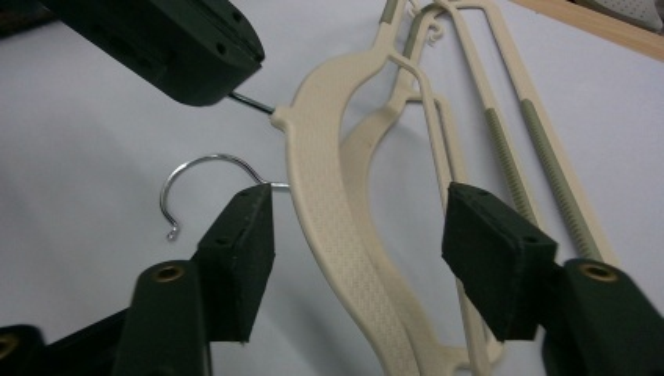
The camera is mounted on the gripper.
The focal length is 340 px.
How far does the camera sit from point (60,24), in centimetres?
I'd estimate 25.5 cm.
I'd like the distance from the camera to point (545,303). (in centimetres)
6.8 cm, roughly.
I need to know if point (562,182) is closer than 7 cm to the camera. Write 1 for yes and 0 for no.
0
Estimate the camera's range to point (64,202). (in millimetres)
163 mm.
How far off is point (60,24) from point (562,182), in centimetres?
35.5 cm
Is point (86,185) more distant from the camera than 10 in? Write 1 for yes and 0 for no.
0
